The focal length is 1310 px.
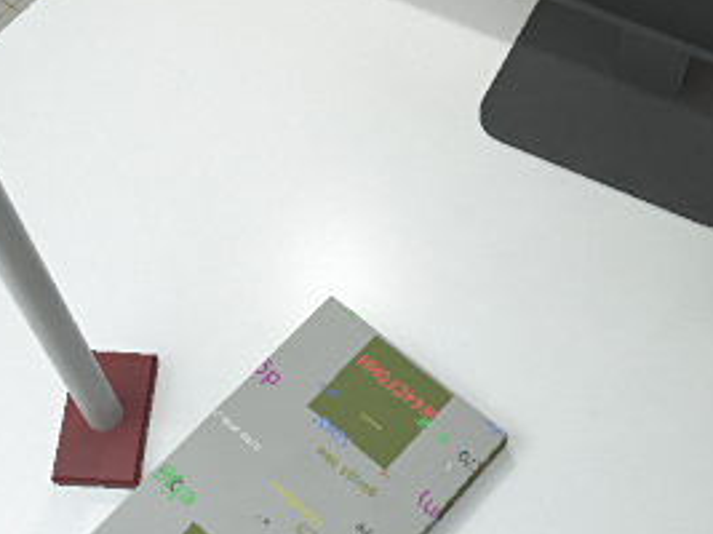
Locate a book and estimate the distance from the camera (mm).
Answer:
(297, 500), 864 mm

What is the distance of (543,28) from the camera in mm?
1053

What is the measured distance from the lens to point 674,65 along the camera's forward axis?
3.224 ft

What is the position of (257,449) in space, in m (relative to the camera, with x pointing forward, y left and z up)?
(0.882, 0.066, -0.123)

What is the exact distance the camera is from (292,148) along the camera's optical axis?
1019mm

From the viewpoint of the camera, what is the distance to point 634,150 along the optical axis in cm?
99.6

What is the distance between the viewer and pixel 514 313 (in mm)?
945

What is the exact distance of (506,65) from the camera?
3.401 ft

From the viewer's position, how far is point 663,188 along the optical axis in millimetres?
979

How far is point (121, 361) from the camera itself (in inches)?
36.30
